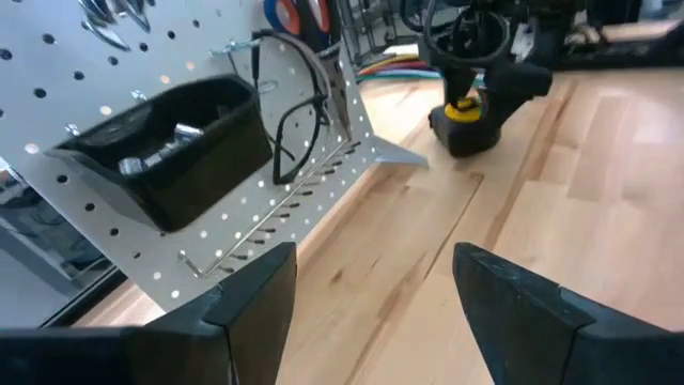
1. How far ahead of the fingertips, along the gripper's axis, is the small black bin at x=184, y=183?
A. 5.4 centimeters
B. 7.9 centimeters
B
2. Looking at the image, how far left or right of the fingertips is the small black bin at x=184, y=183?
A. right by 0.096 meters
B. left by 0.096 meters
B
